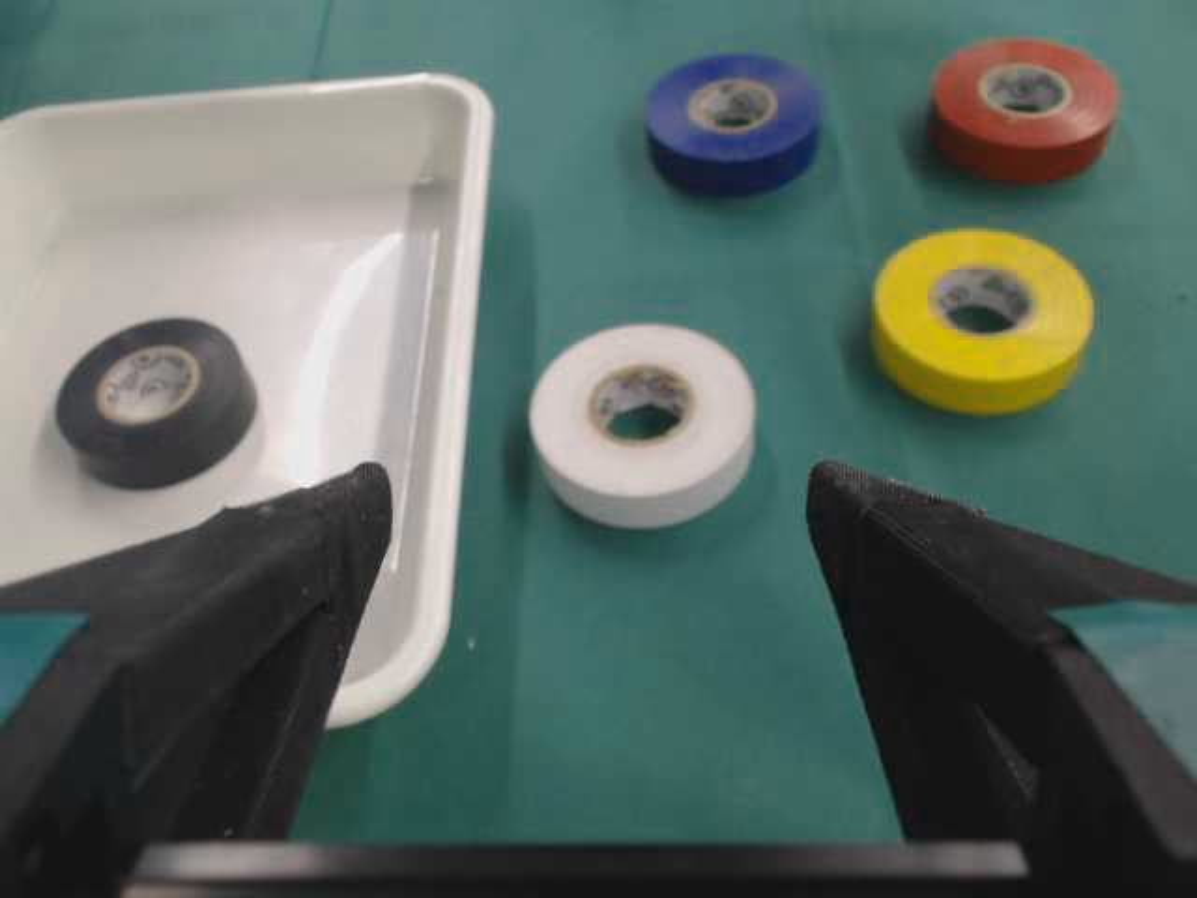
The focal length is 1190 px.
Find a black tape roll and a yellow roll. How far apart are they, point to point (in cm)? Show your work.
Black tape roll: at (159, 401), depth ~ 42.7 cm
Yellow roll: at (958, 285), depth ~ 43.3 cm
Offset in the image plane ~ 29.2 cm
Depth offset = 43.3 - 42.7 = 0.6 cm
Straight-line distance = sqrt(offset in the image plane**2 + depth offset**2) = sqrt(29.2**2 + 0.6**2) = 29.2 cm
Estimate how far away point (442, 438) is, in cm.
37.5
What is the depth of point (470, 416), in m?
0.43
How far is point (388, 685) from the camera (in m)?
0.32
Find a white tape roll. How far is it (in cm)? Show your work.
Position in the image: (655, 477)
Opposite edges: (532, 426), (754, 426)
Size in the image = 754 - 532 = 222 px
Actual size ~ 7.4 cm
Depth = focal length * actual size / size in the image = 1190 * 7.4 / 222 = 39.7 cm
